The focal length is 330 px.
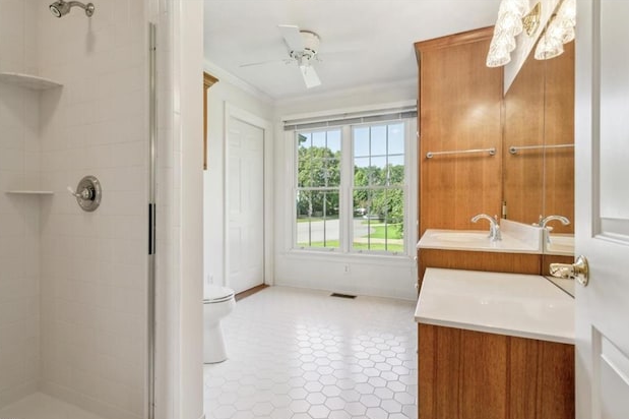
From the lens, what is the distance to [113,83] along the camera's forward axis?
1.38 metres

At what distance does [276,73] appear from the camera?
11.5 feet

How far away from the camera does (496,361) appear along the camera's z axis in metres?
1.01

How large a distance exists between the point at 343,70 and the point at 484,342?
3.06m

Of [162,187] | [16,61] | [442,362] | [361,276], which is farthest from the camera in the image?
[361,276]

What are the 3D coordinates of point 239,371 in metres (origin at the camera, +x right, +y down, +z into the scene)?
(-0.49, 1.05, 2.11)

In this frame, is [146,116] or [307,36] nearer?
[146,116]

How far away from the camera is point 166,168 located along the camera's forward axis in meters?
1.26

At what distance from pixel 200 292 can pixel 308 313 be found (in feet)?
6.66

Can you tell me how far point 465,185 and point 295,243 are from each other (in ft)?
7.53

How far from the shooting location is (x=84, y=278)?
1480mm

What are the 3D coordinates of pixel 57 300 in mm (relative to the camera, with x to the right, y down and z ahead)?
(-1244, 440, 1573)

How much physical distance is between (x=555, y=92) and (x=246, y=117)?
3.06m

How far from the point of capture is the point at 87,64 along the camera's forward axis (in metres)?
1.45

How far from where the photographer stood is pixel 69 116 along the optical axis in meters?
1.51

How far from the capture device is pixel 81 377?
1.48 metres

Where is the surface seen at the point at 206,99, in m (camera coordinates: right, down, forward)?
(-1.03, -1.05, 3.12)

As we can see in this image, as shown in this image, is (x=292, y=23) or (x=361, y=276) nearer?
(x=292, y=23)

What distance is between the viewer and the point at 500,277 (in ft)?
5.33

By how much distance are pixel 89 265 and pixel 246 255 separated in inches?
100

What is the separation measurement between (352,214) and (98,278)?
3024 mm

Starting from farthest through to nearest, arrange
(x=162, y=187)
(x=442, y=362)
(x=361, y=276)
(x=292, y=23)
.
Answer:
(x=361, y=276), (x=292, y=23), (x=162, y=187), (x=442, y=362)
